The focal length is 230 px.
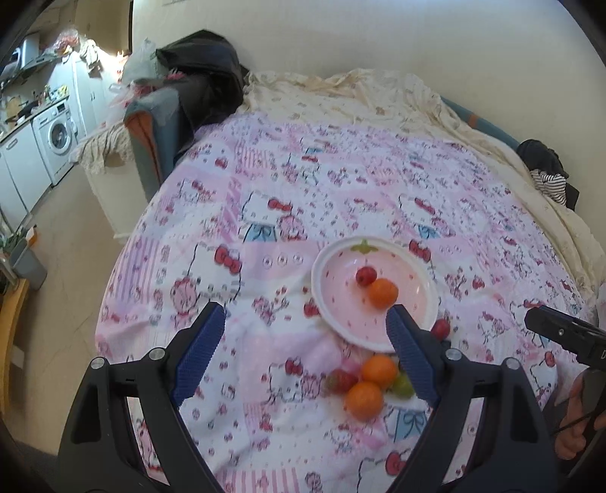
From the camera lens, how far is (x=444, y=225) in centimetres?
44.2

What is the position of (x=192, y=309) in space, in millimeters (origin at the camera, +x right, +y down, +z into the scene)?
(-145, 85, 269)

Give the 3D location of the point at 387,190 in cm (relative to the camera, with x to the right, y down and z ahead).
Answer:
(19.4, -12.4, 51.4)

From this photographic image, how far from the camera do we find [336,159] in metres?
0.577

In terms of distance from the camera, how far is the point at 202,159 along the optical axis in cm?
41.4

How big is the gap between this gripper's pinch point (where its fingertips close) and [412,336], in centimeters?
6.6

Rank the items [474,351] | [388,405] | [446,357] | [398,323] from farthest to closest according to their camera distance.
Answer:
[474,351] > [388,405] > [398,323] > [446,357]

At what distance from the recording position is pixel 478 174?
0.687 metres

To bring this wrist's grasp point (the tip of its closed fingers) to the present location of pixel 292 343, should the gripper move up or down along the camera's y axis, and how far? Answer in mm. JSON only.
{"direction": "down", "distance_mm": 81}

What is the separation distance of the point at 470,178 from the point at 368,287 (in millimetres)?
647

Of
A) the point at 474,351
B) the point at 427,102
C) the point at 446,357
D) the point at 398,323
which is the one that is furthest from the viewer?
the point at 427,102

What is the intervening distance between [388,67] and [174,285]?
177.3 centimetres

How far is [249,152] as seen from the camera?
0.509 m

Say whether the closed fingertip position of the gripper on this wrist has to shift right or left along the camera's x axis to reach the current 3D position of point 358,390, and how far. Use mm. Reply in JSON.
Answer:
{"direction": "right", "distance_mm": 56}

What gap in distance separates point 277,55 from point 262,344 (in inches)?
62.24

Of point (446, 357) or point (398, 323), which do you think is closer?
point (446, 357)

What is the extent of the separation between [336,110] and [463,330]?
3.345ft

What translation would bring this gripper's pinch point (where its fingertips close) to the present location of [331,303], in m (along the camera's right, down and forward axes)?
(0.037, 0.047, 0.181)

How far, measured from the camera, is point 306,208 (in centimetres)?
42.9

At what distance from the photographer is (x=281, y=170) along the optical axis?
502 millimetres

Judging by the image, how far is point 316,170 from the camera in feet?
1.735

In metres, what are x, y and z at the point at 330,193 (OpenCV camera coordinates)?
(0.053, -0.106, 0.481)

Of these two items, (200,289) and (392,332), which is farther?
(200,289)

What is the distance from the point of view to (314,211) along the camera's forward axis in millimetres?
427

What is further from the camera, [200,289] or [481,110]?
[481,110]

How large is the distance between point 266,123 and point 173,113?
34.8 cm

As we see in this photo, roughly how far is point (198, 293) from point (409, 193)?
491 millimetres
